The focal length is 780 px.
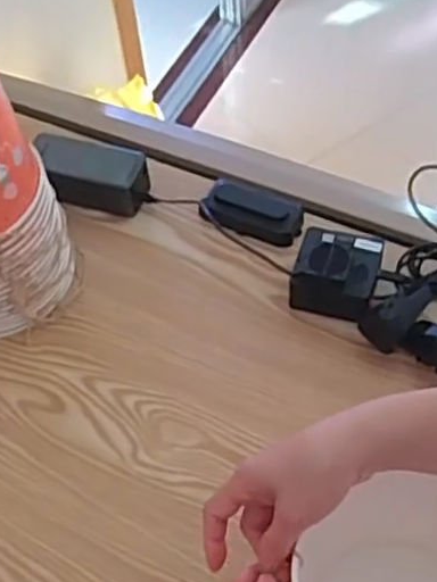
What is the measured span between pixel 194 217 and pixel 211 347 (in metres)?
0.157

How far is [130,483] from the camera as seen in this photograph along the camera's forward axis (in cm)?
66.8

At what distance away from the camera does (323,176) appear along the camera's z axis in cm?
87.8

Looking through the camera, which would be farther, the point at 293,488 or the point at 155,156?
the point at 155,156

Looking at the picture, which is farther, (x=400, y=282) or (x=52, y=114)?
(x=52, y=114)

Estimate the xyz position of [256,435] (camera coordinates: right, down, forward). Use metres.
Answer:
(0.033, 0.129, 0.682)

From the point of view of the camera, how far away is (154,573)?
61.6cm

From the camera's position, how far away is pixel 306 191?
0.864 m

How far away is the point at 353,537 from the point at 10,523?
0.939 ft

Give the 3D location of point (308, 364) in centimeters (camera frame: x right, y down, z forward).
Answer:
(8.5, 7.1, 74.1)

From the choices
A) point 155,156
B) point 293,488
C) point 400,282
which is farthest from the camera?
point 155,156

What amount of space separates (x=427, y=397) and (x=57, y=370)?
39.1 centimetres

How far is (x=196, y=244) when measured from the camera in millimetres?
825

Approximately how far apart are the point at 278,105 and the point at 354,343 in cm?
157.3

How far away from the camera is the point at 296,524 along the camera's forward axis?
0.474 meters

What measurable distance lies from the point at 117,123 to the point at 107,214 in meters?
0.155

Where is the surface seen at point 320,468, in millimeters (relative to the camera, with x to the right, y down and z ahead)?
(61, 107, 462)

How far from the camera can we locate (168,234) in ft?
2.734

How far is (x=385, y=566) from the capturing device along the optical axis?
1.918ft

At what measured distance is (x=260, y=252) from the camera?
31.88 inches

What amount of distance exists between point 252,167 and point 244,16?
5.031 feet

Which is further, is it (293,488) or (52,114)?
(52,114)

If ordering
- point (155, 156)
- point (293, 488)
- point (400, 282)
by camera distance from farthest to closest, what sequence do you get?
point (155, 156), point (400, 282), point (293, 488)
